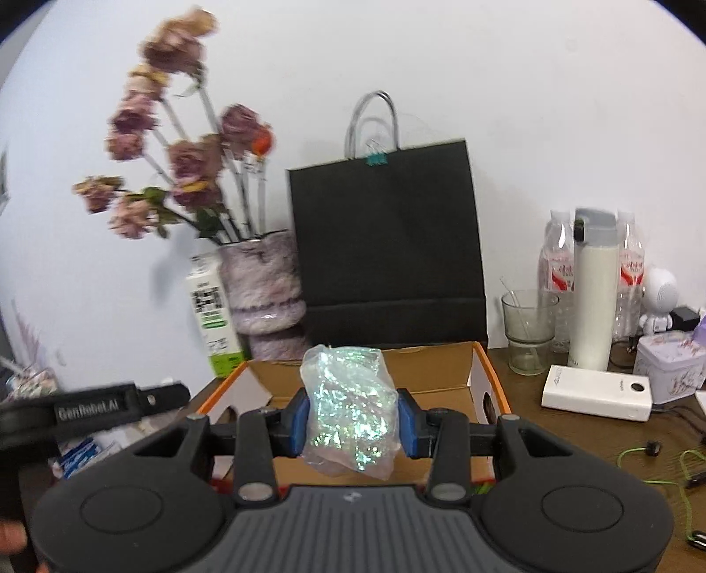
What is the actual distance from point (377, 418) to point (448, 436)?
44mm

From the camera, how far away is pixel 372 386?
0.130 meters

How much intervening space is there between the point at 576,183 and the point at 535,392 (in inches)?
13.25

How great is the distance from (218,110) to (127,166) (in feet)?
1.014

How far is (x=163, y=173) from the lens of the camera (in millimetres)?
557

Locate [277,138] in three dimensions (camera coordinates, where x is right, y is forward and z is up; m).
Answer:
(-0.133, 0.501, 0.314)

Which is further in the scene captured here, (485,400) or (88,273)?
(88,273)

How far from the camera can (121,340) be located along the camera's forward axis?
32.18 inches

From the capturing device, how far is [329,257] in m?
0.446

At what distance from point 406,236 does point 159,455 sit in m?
0.389

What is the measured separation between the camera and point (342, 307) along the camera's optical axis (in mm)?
463

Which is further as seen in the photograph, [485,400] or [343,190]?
[343,190]

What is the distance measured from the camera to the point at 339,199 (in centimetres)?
42.2

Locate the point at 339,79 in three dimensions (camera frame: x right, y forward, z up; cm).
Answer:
(-2.5, 44.0, 39.6)

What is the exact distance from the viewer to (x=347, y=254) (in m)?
0.440

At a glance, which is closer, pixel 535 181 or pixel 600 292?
pixel 600 292

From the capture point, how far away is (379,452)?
0.377 ft

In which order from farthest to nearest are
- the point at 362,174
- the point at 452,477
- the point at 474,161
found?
the point at 474,161
the point at 362,174
the point at 452,477

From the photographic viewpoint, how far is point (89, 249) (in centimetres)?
73.5

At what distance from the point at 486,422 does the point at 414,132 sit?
0.425 meters

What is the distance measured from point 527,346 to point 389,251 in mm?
231

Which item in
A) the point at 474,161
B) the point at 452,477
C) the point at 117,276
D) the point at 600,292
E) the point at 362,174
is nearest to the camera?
the point at 452,477

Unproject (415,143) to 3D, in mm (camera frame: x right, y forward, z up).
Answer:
(97, 455, 273)
